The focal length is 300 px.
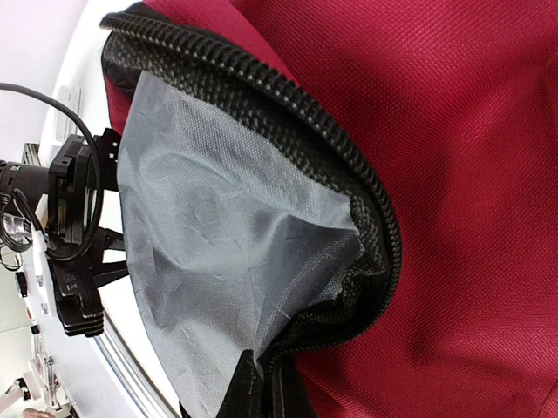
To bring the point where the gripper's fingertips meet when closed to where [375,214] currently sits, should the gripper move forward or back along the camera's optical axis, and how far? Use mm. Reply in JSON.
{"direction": "back", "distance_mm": 19}

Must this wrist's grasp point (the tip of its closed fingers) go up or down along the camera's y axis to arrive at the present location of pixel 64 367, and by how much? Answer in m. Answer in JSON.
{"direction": "down", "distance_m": 0.356}

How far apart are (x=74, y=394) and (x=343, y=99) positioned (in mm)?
900

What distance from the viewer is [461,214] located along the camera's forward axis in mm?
105

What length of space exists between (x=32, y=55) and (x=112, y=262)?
56.9 centimetres

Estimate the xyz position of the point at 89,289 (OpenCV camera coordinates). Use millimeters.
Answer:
(-94, 41, 132)

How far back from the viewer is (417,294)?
115 millimetres

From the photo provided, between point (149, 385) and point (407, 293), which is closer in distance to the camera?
point (407, 293)

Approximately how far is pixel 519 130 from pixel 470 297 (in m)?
0.07

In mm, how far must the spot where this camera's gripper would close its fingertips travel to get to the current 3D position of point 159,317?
64

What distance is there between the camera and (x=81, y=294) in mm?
128

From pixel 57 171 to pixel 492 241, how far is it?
0.775 feet

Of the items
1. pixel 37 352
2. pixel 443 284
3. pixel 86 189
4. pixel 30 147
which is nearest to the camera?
pixel 443 284

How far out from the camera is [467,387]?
10.1 centimetres

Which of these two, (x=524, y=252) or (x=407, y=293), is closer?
(x=524, y=252)

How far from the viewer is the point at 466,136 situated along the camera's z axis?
10.3cm

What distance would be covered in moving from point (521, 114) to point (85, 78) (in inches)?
22.18

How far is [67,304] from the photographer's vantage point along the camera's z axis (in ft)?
0.41

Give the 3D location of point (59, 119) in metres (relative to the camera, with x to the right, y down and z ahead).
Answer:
(-0.358, -0.152, 0.403)

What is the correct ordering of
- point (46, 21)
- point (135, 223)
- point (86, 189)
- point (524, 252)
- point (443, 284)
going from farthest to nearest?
point (46, 21) → point (86, 189) → point (135, 223) → point (443, 284) → point (524, 252)

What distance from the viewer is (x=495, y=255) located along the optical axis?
0.314 ft

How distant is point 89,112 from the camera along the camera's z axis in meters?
0.40

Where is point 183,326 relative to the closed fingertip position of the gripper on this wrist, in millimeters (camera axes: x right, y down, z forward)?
(-41, 0, 26)

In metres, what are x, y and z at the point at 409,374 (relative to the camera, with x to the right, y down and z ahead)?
(0.062, 0.075, 0.113)

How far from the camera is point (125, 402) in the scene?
38.5cm

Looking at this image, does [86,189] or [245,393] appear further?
[86,189]

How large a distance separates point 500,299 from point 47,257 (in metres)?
0.22
